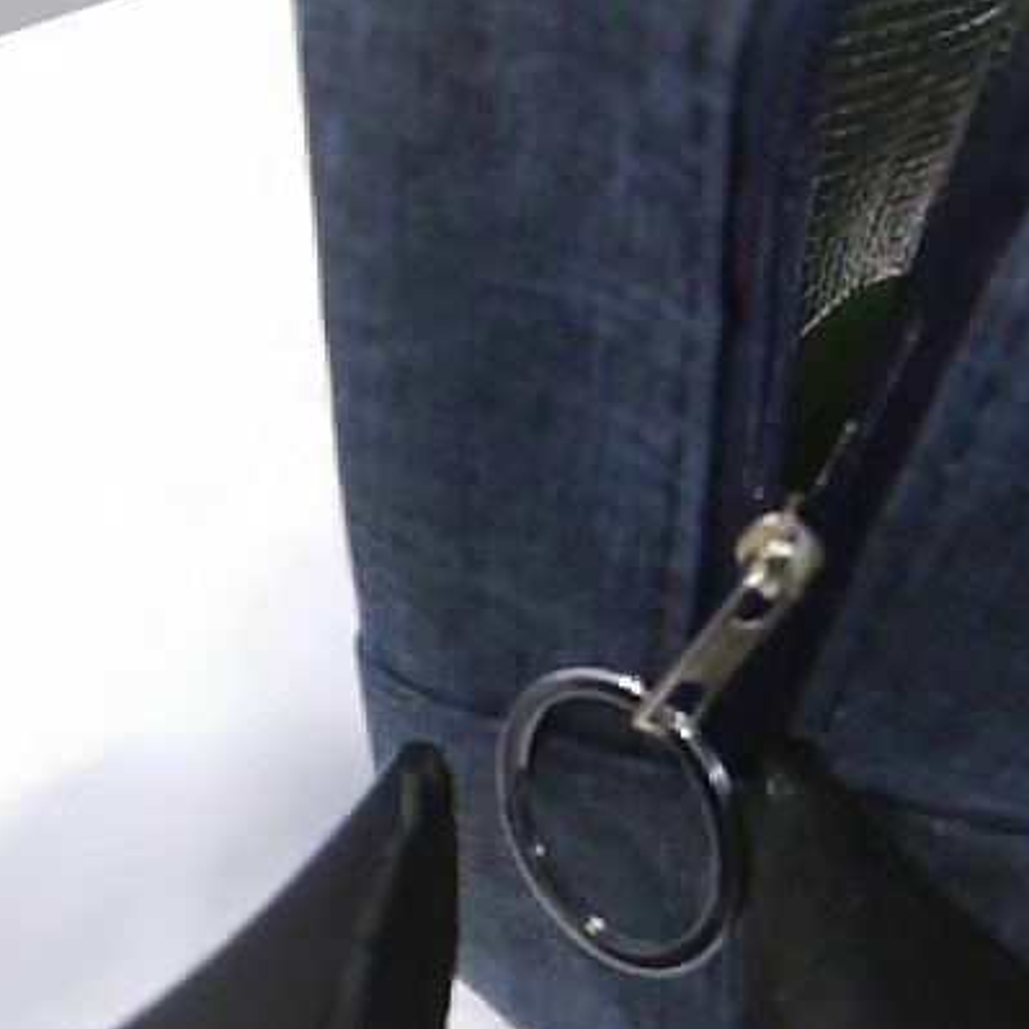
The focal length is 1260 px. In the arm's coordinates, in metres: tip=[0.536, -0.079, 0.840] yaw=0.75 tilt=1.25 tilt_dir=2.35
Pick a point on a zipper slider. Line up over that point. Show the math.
Zipper slider: pixel (780, 550)
Going straight down, the gripper lands at: (599, 908)
Error right in the image ≈ 0.017 m
Error up in the image ≈ 0.003 m
Image right, in the arm's axes = (cos(yaw), sin(yaw)) = (cos(0.75), sin(0.75)) = (0.732, 0.682)
Image up, in the arm's axes = (-sin(yaw), cos(yaw)) = (-0.682, 0.732)
Move = error right · image right + error up · image up = 0.017 · (0.732, 0.682) + 0.003 · (-0.682, 0.732) = (0.010, 0.014) m
Goal = tip + move = (0.536, -0.079) + (0.010, 0.014) = (0.546, -0.065) m
Distance to move = √(0.010² + 0.014²) = 0.017 m
Lined up before moving (within 0.02 m)? 0.017 < 0.02, so yes
